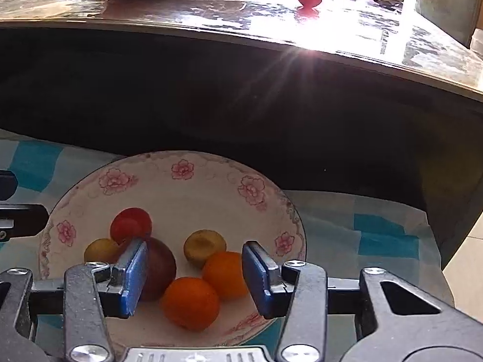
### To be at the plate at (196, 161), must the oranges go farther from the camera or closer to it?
farther

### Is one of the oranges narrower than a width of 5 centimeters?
yes

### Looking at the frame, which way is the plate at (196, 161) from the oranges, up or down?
up

